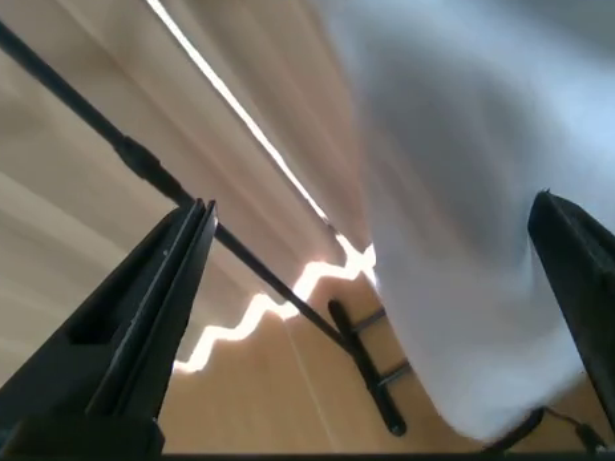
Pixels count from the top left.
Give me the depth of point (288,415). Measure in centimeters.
Its depth is about 112.3cm.
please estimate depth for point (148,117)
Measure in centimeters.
The depth is 79.7cm.
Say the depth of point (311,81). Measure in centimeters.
Close to 85.4cm.
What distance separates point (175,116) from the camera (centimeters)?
Looks like 81.7cm.
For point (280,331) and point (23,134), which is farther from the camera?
Point (280,331) sits farther back.
